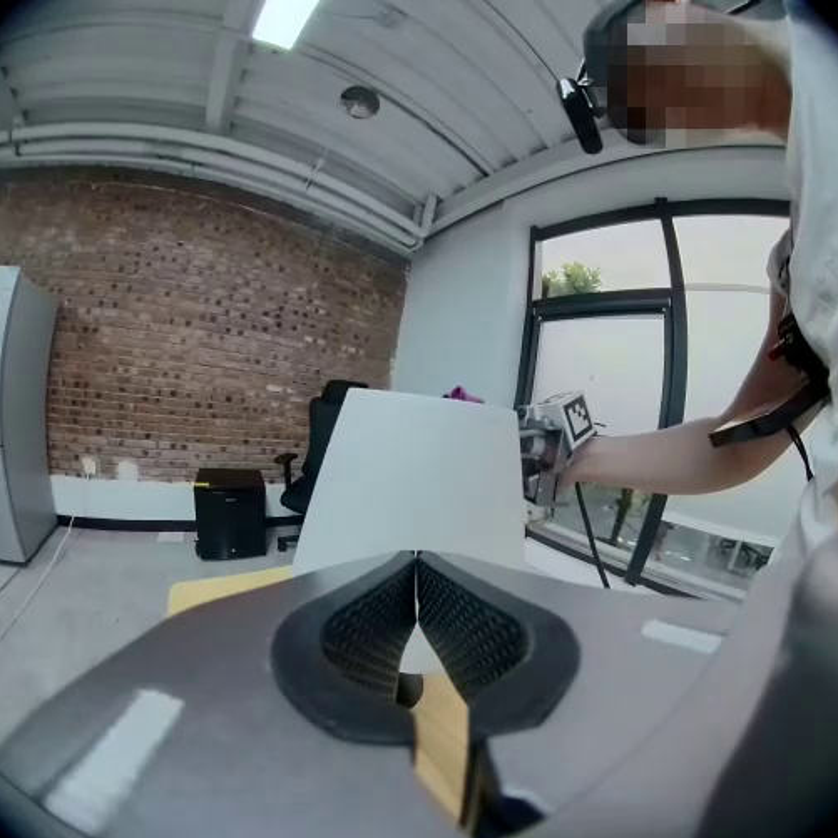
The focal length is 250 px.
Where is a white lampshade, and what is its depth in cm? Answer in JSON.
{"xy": [415, 475], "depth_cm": 16.9}
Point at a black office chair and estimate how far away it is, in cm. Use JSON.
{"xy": [318, 447], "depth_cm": 164.7}
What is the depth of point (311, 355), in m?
1.82
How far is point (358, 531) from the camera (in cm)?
16.3
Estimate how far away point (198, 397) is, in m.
1.38
